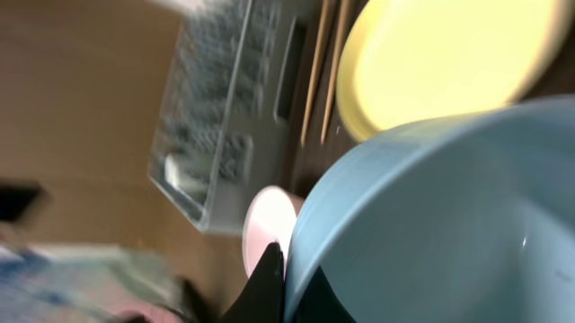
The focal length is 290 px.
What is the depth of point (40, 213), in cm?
80.9
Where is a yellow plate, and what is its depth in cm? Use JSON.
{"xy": [444, 57], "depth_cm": 23.7}
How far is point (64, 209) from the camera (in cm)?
83.7
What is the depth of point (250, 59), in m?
0.387
